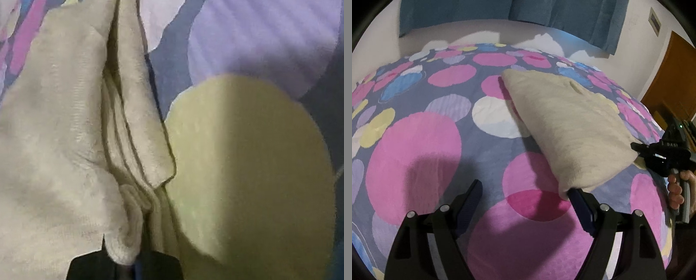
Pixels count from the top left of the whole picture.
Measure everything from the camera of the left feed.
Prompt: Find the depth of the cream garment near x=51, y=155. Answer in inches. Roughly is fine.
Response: 6

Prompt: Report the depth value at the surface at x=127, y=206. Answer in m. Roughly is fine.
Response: 0.11

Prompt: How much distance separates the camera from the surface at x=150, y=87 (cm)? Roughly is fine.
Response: 15

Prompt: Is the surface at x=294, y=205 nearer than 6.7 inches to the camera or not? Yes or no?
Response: yes

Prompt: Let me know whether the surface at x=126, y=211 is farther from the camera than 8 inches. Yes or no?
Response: no

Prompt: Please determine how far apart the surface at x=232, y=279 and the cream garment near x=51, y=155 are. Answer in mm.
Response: 110

